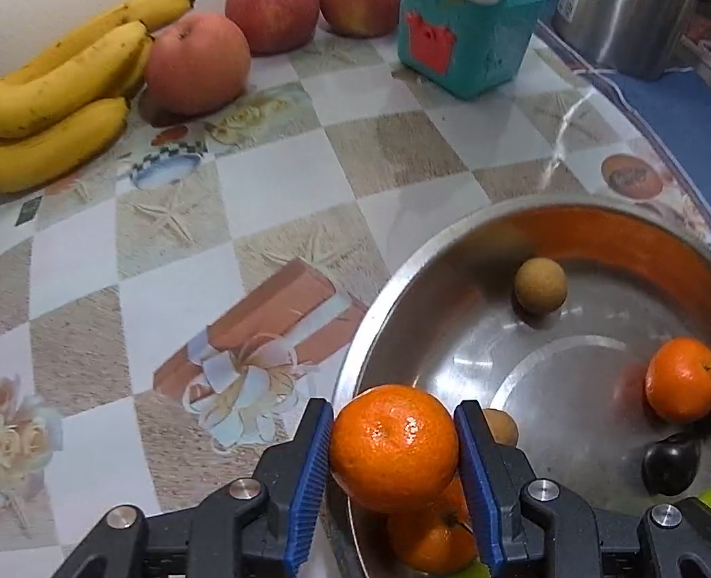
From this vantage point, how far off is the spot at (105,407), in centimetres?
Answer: 16.6
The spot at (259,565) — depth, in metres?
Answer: 0.061
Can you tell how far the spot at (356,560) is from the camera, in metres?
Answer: 0.112
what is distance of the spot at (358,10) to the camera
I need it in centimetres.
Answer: 26.4
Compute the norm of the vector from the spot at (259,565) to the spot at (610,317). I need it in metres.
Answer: 0.188
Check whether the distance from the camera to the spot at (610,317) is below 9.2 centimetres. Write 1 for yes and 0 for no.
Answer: 0
